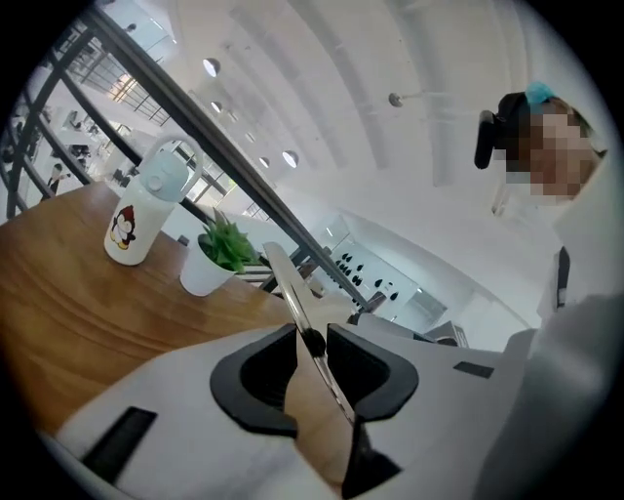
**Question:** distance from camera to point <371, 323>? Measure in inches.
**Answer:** around 5.0 in

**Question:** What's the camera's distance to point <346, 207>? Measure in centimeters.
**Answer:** around 325.3 cm

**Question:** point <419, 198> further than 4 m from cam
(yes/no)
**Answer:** no

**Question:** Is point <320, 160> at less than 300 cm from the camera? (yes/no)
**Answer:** no

